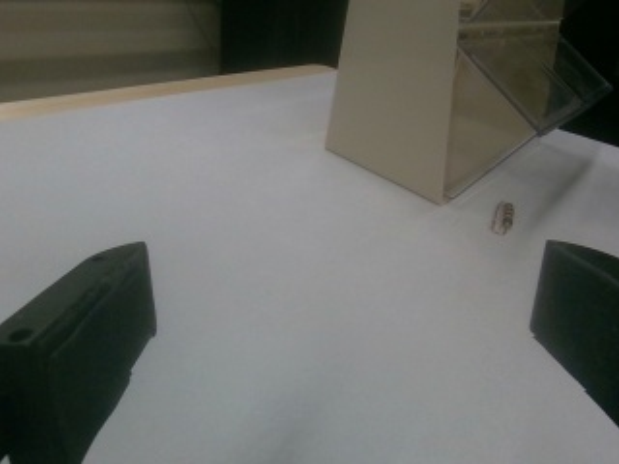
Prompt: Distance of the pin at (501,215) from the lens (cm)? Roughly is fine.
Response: approx. 34 cm

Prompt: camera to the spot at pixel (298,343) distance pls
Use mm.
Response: approx. 207 mm

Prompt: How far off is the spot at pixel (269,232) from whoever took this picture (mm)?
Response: approx. 280 mm

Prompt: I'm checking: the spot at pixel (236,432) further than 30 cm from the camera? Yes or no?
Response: no

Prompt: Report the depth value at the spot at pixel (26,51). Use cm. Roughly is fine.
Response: approx. 133 cm

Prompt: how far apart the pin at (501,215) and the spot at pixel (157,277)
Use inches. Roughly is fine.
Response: approx. 10 in

